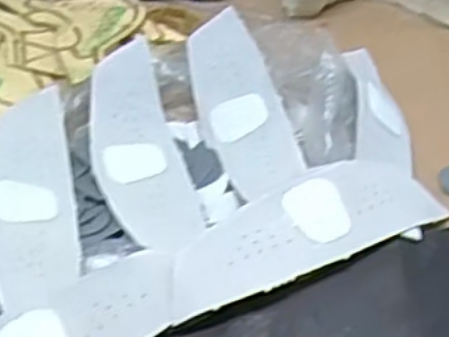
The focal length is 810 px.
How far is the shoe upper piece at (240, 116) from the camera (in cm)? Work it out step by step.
Endpoints: (202, 26), (270, 190)
Actual span ≈ 12.0 cm
Span in the image = sqrt((270 - 202)^2 + (190 - 26)^2) = 178 px
Distance from the camera = focal length * actual span / span in the image = 810 * 12.0 / 178 = 54.6 cm
